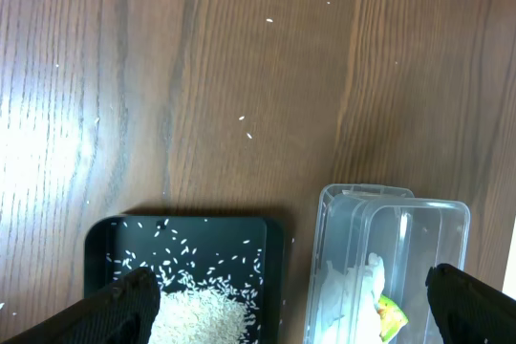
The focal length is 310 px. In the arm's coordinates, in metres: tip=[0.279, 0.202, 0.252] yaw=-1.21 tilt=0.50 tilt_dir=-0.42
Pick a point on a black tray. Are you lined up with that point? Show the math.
Black tray: at (215, 234)
Where the gripper would land: (204, 178)
Gap right in the picture ≈ 0.010 m
Gap up in the picture ≈ -0.064 m
Picture right, in the arm's axes = (cos(yaw), sin(yaw)) = (cos(-1.21), sin(-1.21)) = (0.353, -0.936)
Picture up, in the arm's axes = (-sin(yaw), cos(yaw)) = (0.936, 0.353)
Move = gap right * picture right + gap up * picture up = 0.010 * (0.353, -0.936) + (-0.064) * (0.936, 0.353) = (-0.056, -0.032) m
Goal = tip + move = (0.279, 0.202) + (-0.056, -0.032) = (0.223, 0.170) m
Distance to move = sqrt((-0.056)^2 + (-0.032)^2) = 0.064 m
Lined up (within 0.02 m)? 0.064 >= 0.02, so no
